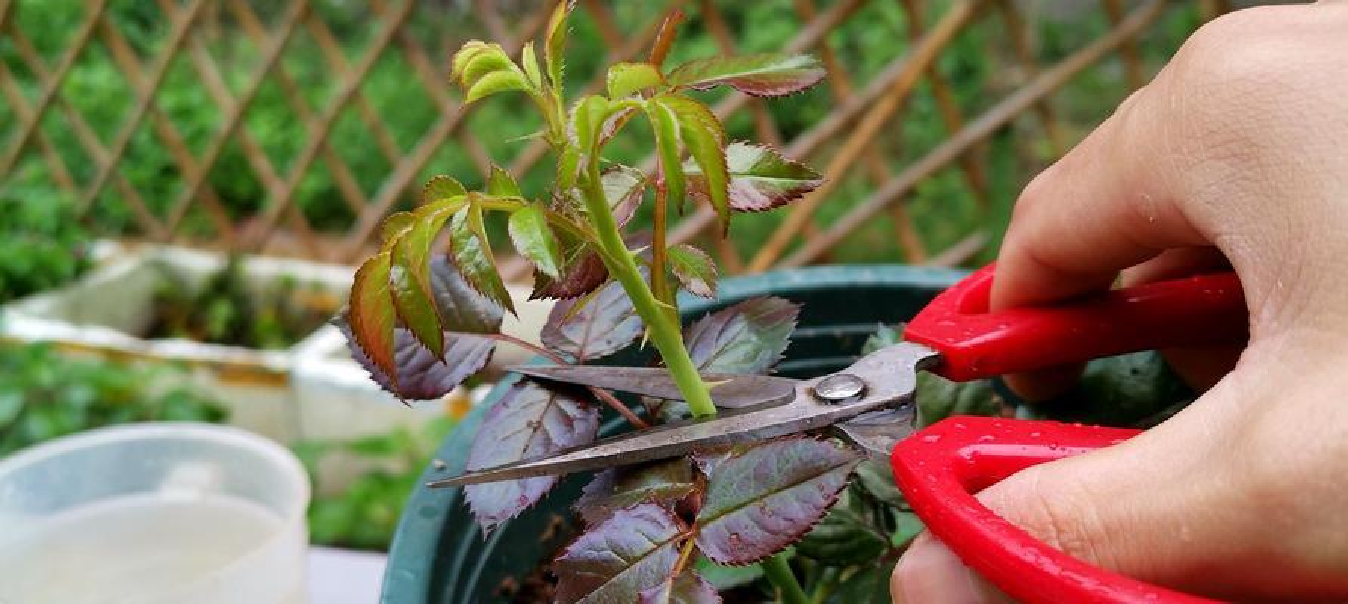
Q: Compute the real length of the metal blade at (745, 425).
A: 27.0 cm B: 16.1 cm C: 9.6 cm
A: C
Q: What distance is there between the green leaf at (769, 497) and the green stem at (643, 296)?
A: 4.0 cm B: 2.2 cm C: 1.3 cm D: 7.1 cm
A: A
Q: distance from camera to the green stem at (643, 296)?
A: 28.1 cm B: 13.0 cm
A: A
